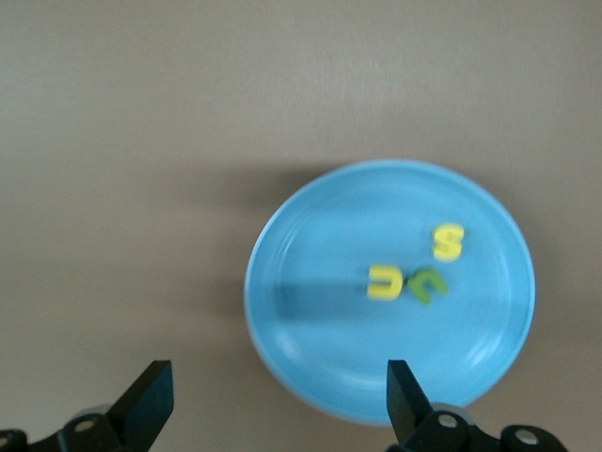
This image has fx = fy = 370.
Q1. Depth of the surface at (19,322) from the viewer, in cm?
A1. 31.1 cm

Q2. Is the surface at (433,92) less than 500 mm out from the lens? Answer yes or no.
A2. Yes

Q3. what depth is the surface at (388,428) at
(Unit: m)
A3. 0.303 m

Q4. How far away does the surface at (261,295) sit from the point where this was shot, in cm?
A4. 26.5 cm

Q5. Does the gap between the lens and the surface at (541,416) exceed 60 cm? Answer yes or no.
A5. No

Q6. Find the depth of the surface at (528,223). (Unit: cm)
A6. 25.3 cm

